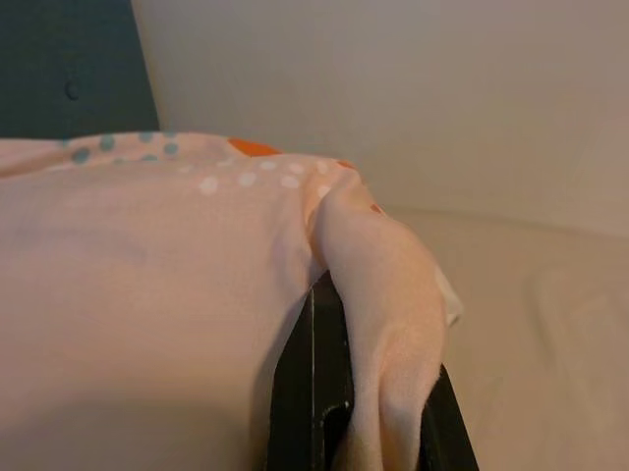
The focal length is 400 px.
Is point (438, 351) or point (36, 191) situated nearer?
point (438, 351)

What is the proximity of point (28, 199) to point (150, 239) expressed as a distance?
40 mm

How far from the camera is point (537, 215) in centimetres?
88.8

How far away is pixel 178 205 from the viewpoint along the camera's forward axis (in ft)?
0.374

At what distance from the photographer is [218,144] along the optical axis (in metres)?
0.148

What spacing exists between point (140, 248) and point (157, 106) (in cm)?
90.3

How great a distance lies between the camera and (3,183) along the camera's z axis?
11.8 centimetres

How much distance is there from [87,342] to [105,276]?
0.056ft

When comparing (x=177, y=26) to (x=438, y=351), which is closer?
(x=438, y=351)

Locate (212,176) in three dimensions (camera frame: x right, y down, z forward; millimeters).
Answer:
(-31, -17, 123)

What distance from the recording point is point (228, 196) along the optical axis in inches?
4.69

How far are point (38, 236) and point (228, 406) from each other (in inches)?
2.75

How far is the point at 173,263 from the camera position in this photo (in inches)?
4.11

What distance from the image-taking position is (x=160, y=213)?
0.112m

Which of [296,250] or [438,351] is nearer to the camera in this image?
[438,351]

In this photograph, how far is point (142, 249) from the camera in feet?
0.343

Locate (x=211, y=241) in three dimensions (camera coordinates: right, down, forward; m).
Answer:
(-0.028, 0.003, 0.110)

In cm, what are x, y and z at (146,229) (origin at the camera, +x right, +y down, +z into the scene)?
(-4.6, -0.1, 10.8)

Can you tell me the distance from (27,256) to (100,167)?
0.124ft

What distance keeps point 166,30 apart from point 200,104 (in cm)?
15.8

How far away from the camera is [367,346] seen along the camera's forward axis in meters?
0.070

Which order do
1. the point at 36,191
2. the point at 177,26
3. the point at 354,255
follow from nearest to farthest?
the point at 354,255 → the point at 36,191 → the point at 177,26

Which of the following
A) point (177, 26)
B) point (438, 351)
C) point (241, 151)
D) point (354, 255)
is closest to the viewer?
point (438, 351)
